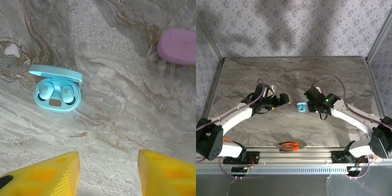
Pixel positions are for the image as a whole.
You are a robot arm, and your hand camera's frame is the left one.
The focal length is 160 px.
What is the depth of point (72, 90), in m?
0.20
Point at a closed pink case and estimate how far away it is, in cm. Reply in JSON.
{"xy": [181, 45], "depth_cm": 19.9}
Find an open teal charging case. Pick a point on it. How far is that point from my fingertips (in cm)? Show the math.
Where the fingertips would meet: pixel (108, 158), depth: about 9.3 cm
Open teal charging case: pixel (57, 91), depth: about 19.9 cm
Forward = object depth - fingertip depth = 19.9 - 9.3 = 10.6 cm
Right of the fingertips: about -6.4 cm
Down from the fingertips: about -4.4 cm
Total distance = sqrt(forward^2 + right^2 + down^2) = sqrt(10.6^2 + (-6.4)^2 + (-4.4)^2) = 13.1 cm
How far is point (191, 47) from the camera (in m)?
0.20
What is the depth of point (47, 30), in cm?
22.3
